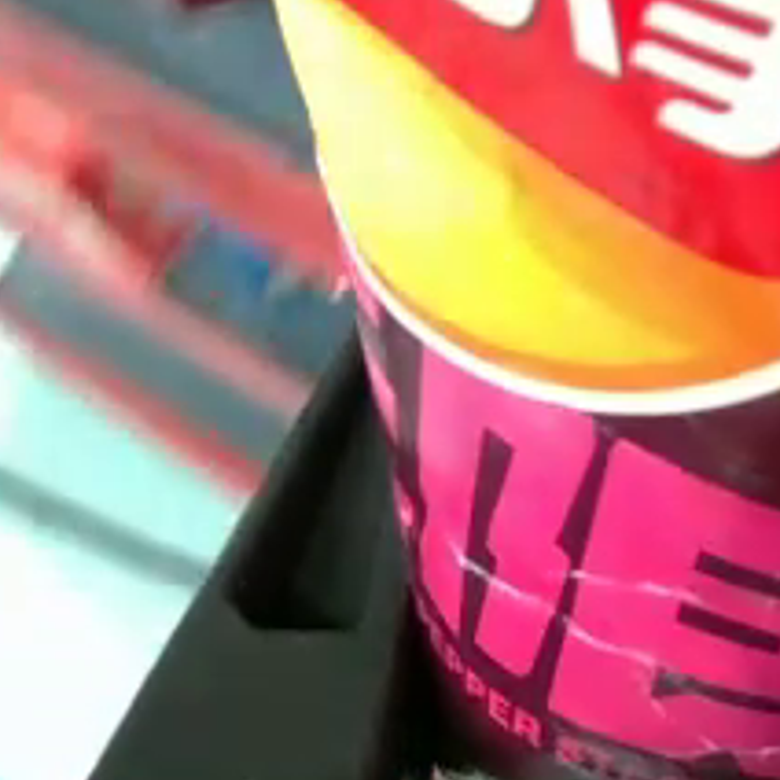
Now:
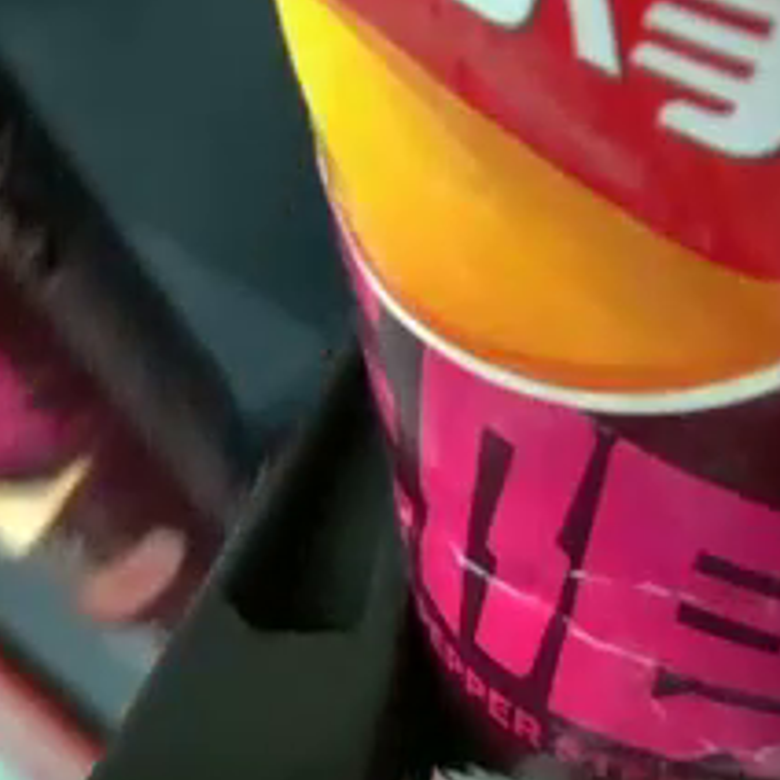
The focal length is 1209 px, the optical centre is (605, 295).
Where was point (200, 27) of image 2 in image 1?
out of view
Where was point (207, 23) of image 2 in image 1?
out of view
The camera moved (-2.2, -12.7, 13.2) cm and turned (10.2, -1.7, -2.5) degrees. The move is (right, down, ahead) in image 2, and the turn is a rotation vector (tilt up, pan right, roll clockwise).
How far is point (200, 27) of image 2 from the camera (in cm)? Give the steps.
In image 1: out of view, so can't triangulate
Depth by eye ~ 51.1 cm
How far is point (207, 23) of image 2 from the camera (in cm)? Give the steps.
In image 1: out of view, so can't triangulate
Depth by eye ~ 51.0 cm
